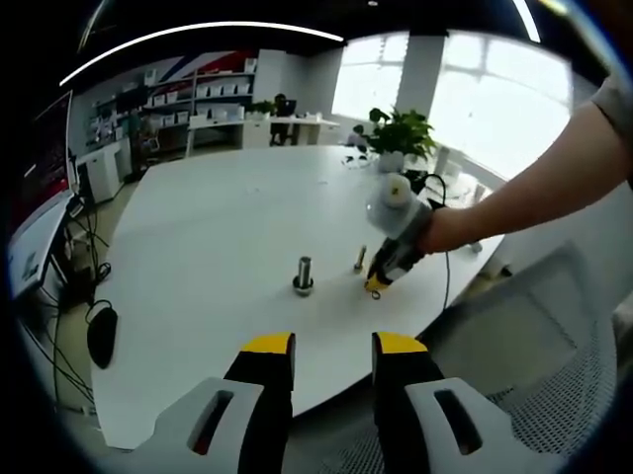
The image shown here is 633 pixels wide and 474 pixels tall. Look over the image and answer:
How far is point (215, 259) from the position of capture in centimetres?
36.9

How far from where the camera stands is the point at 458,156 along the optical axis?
2036 mm

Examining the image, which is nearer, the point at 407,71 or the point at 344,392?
the point at 344,392

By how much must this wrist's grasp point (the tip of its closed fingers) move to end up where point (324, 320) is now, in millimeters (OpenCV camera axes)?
(-7, 72, 184)

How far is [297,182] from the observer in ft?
2.372

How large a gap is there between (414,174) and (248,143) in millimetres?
2549

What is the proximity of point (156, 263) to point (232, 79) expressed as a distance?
5465mm

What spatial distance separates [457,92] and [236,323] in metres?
3.147

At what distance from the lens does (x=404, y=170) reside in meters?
1.046

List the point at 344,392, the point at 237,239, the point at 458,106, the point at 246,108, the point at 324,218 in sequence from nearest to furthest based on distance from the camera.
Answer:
the point at 344,392 < the point at 237,239 < the point at 324,218 < the point at 458,106 < the point at 246,108

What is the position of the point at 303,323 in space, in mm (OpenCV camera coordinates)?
(-42, 124, 298)

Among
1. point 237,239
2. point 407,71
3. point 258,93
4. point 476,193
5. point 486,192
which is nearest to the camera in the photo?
point 237,239

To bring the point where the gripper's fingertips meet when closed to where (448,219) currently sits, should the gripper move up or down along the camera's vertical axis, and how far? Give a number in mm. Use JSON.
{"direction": "up", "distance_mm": 80}

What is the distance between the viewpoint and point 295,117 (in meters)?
3.343

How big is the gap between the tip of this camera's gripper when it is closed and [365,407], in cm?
19.1

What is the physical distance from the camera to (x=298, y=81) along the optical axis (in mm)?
4283

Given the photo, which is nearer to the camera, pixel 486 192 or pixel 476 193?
pixel 476 193

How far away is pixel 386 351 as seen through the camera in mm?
86

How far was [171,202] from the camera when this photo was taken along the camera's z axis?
50.6 cm

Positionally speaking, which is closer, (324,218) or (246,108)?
(324,218)

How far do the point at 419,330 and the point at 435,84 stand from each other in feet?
9.998

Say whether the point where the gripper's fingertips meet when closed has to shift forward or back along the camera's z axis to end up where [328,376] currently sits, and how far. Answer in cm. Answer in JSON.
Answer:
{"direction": "forward", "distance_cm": 11.1}

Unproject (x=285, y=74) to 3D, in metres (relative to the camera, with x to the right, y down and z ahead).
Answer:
(-1.174, -4.285, 4.033)

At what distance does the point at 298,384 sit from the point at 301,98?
19.497ft

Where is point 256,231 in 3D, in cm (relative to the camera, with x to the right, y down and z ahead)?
(-17.0, -2.2, 46.0)

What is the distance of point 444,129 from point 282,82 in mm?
4242

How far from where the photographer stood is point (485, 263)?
0.506 m
